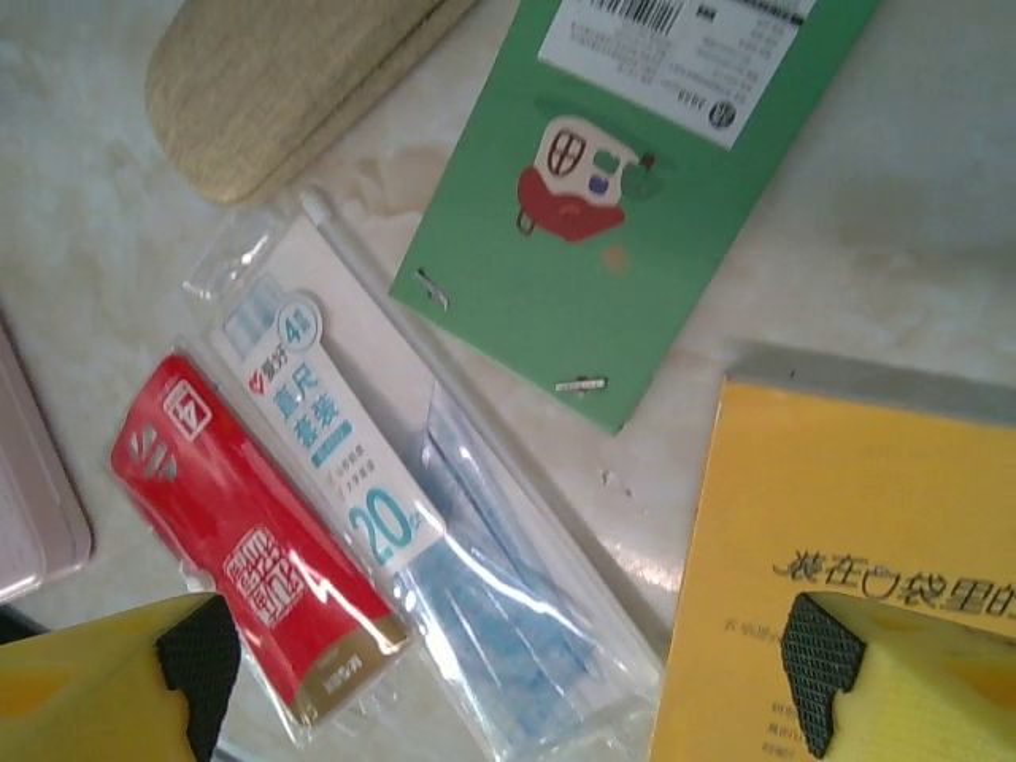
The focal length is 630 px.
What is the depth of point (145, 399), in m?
0.281
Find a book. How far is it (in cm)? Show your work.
Position in the image: (632, 126)
Opposite edges: (494, 67), (747, 219)
Apparent span = √((747 − 494)² + (219 − 67)²) = 295 px
Real span ≈ 9.0 cm
Distance = focal length × real span / apparent span = 630 × 9.0 / 295 = 19.2 cm
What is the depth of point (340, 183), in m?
0.234
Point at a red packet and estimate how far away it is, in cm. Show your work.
Position in the image: (219, 504)
Opposite edges: (135, 402), (359, 687)
Apparent span = √((359 − 135)² + (687 − 402)²) = 362 px
Real span ≈ 16.2 cm
Distance = focal length × real span / apparent span = 630 × 16.2 / 362 = 28.2 cm
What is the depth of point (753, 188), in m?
0.170
